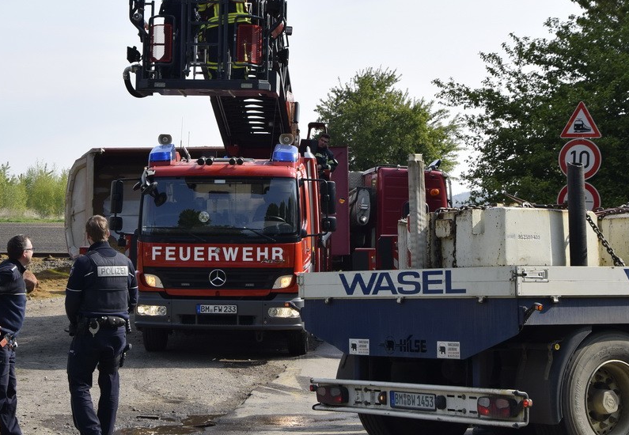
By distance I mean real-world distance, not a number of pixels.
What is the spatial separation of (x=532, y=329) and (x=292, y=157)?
763 centimetres

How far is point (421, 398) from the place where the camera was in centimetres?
695

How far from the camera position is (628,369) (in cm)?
695

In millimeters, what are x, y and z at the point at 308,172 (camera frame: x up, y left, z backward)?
(680, 83, -14746)

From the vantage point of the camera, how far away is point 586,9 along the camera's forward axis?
82.8 ft

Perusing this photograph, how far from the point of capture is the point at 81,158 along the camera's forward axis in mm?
16503

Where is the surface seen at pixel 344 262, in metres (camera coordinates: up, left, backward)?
(-0.78, -0.52, -17.29)

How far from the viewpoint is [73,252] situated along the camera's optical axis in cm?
1694

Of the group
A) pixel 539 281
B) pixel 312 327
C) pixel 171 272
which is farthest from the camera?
pixel 171 272

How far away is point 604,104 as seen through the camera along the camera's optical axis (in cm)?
1648

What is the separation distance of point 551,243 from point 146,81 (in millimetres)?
7831

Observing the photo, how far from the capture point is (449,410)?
6.77 meters

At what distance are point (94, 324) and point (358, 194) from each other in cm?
1001

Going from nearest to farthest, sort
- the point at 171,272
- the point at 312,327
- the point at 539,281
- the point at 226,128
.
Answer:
the point at 539,281 → the point at 312,327 → the point at 171,272 → the point at 226,128

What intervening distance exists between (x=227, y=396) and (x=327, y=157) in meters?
6.07

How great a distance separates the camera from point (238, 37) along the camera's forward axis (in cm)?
1366

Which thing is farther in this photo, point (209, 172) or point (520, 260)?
point (209, 172)

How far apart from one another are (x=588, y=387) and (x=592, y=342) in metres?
0.31

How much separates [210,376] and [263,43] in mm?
4626

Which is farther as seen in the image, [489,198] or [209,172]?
[489,198]

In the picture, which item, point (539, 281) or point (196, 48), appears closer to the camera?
point (539, 281)

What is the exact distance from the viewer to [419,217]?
24.6ft

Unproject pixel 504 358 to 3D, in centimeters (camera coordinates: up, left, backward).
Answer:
(-99, -133, -693)
